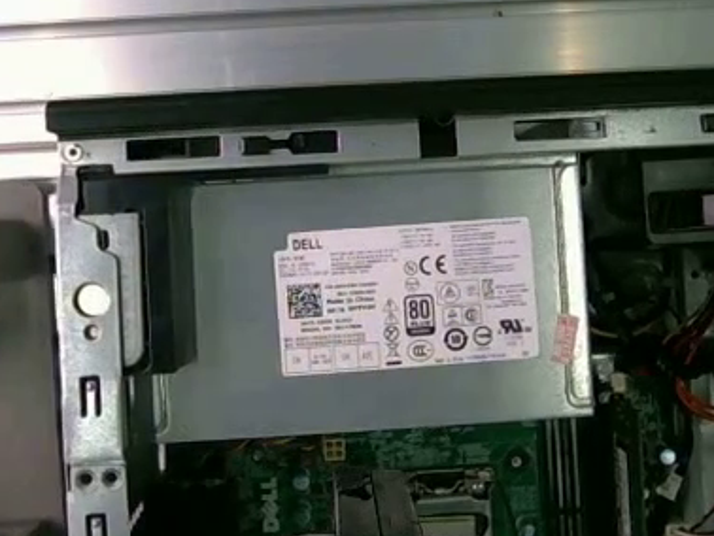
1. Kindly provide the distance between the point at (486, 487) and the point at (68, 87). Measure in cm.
28.7
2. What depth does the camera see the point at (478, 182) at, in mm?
224
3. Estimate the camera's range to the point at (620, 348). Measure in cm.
36.7
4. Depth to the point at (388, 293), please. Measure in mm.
225
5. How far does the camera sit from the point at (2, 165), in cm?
36.9
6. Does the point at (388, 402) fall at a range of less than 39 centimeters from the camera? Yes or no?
Yes
